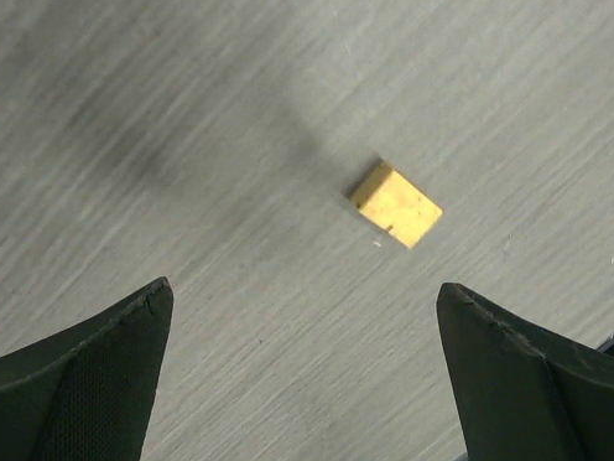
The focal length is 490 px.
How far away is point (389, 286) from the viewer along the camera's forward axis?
230mm

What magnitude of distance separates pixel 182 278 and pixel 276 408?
0.309 feet

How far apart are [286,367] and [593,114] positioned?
0.605 ft

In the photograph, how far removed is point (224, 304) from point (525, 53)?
162 millimetres

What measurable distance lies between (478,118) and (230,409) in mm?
180

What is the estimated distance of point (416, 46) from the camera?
17.8 cm

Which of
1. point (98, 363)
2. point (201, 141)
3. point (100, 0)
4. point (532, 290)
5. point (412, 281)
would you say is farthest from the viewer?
point (532, 290)

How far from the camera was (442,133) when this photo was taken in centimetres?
19.8

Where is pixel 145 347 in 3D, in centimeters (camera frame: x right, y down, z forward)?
(-4.1, 3.0, 12.4)

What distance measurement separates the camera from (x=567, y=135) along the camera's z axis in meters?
0.214

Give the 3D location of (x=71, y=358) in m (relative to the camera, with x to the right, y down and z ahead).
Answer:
(-0.041, 0.023, 0.086)

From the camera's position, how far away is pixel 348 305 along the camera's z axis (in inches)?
9.05

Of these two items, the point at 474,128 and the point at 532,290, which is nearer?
the point at 474,128

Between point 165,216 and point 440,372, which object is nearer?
point 165,216

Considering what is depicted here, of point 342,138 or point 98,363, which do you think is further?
point 342,138

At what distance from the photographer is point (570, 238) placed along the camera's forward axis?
245 millimetres

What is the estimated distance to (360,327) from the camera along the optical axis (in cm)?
23.9

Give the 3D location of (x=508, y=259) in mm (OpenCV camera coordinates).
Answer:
(101, 15, 241)

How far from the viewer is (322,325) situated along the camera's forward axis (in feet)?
0.761

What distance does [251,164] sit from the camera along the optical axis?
185 millimetres

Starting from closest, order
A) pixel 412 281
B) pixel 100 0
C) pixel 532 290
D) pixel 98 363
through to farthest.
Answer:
1. pixel 98 363
2. pixel 100 0
3. pixel 412 281
4. pixel 532 290

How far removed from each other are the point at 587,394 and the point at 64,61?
164mm

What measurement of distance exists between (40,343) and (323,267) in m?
0.135
